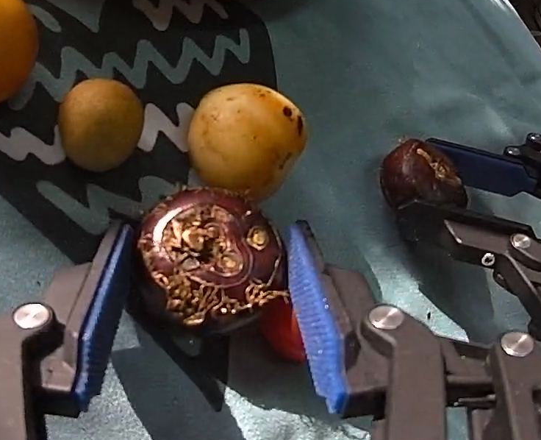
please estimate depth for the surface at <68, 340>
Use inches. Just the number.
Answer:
3.0
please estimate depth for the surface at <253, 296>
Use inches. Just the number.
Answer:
4.6
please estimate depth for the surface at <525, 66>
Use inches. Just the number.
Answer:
14.5
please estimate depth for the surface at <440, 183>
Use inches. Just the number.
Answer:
6.8
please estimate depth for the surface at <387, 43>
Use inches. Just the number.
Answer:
9.6
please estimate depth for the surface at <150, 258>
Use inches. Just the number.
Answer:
4.6
